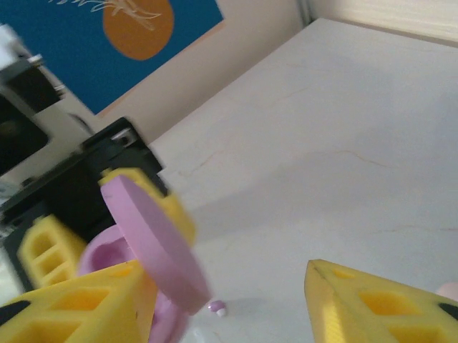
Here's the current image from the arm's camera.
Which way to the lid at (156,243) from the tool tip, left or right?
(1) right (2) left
2
